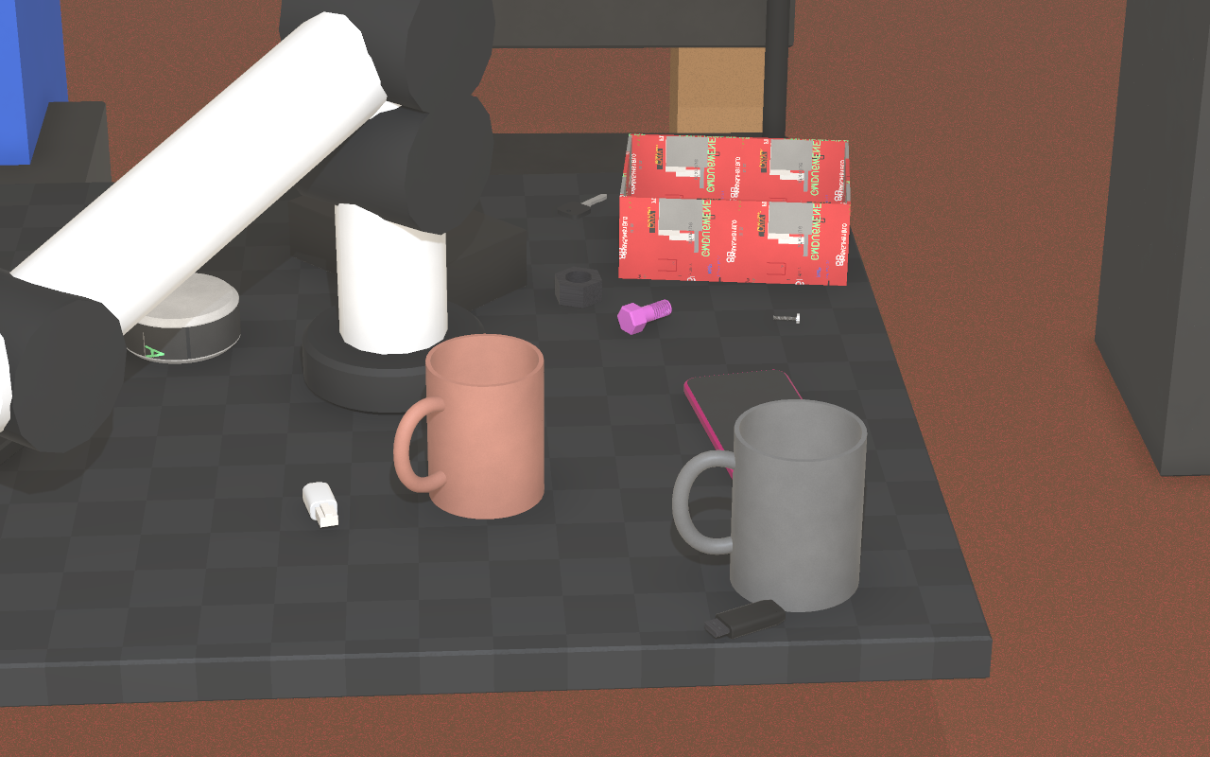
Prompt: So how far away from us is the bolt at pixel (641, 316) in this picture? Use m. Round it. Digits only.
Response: 2.0

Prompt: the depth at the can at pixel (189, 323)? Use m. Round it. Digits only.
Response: 2.0

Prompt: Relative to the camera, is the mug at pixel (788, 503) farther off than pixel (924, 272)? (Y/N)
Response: N

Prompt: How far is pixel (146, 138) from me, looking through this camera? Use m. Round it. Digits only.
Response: 4.6

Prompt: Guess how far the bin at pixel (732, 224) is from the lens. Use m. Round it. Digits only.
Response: 2.1

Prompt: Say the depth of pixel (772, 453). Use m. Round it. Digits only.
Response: 1.7

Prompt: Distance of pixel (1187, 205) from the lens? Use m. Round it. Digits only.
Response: 3.5

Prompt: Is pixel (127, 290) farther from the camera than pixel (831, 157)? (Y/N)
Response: N

